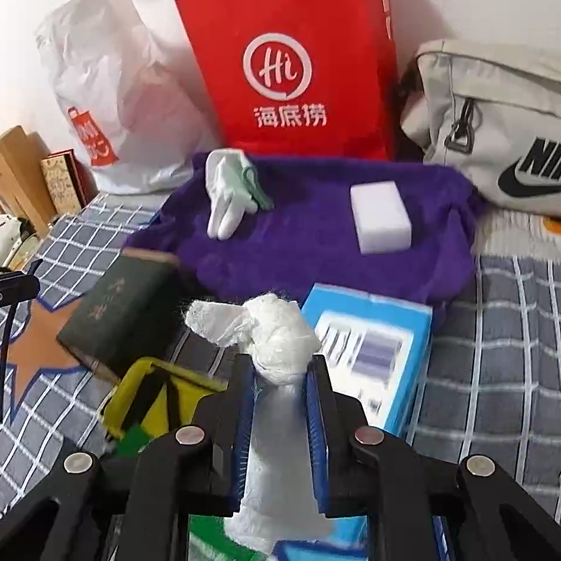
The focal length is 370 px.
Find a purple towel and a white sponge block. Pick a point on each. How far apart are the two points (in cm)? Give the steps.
Purple towel: pixel (296, 245), depth ≈ 38.0 cm
White sponge block: pixel (382, 221), depth ≈ 33.3 cm
Offset in the image plane ≈ 8.2 cm
Depth offset = 38.0 - 33.3 = 4.7 cm
Total distance = sqrt(offset in the image plane^2 + depth offset^2) = sqrt(8.2^2 + 4.7^2) = 9.5 cm
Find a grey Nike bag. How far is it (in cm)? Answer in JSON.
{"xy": [550, 132], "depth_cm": 27.2}
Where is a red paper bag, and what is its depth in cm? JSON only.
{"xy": [293, 47], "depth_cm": 34.3}
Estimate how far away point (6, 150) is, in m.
0.74
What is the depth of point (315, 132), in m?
0.42
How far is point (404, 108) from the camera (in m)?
0.39
